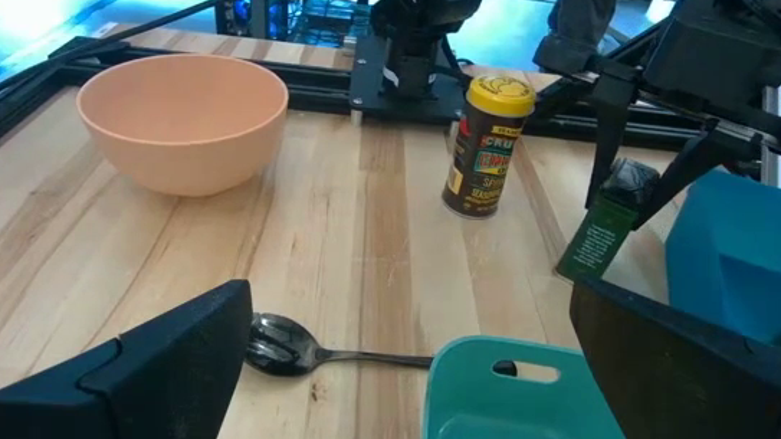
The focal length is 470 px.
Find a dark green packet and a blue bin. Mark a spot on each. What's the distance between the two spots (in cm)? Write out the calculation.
Dark green packet: at (606, 228), depth ≈ 31.3 cm
Blue bin: at (750, 248), depth ≈ 38.3 cm
Difference across the image ≈ 15.7 cm
Depth difference = 38.3 − 31.3 = 7.0 cm
Total distance = √(difference across the image² + depth difference²) = √(15.7² + 7.0²) = 17.2 cm
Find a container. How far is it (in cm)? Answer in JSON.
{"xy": [509, 423], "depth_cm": 24.8}
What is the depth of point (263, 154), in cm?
35.3
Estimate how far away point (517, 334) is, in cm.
30.5
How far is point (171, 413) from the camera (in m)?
0.072
